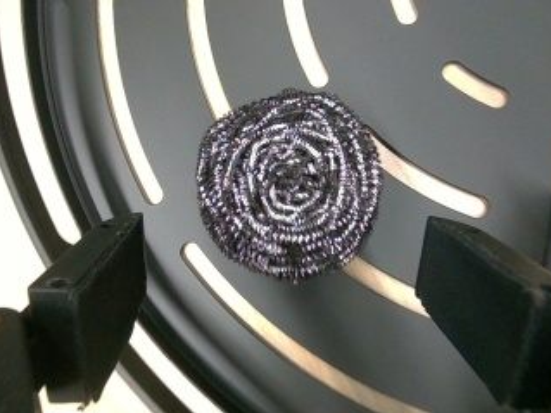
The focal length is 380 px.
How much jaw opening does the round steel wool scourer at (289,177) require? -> 5.6 centimeters
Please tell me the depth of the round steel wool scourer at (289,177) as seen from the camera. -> 10.9 centimeters
